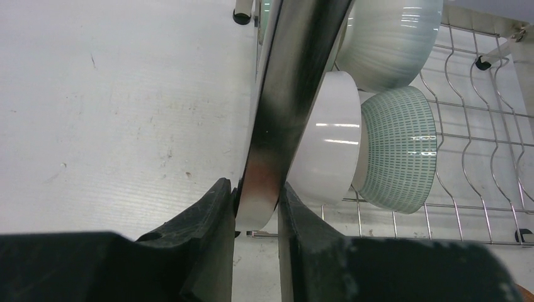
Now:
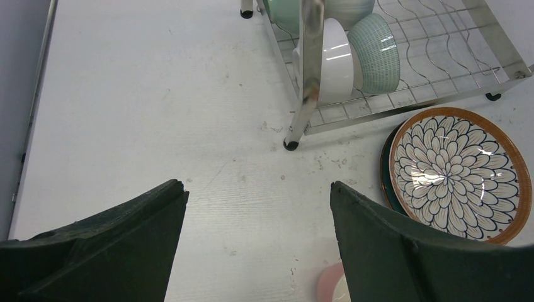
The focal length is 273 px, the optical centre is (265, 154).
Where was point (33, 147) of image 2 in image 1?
out of view
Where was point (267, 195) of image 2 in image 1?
out of view
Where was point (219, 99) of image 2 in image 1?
[147, 194]
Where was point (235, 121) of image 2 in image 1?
hidden
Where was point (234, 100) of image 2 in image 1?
[171, 201]
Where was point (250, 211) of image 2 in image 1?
out of view
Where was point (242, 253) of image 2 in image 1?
out of view
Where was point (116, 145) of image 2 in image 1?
out of view
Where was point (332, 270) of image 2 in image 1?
out of view
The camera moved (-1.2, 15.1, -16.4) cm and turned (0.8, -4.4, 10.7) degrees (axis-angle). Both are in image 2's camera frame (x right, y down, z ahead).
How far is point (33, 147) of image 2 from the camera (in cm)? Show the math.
Match in image 1: out of view, so can't triangulate
Depth ≈ 39.2 cm
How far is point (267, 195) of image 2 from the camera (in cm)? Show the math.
Match in image 1: out of view, so can't triangulate
Depth ≈ 39.6 cm
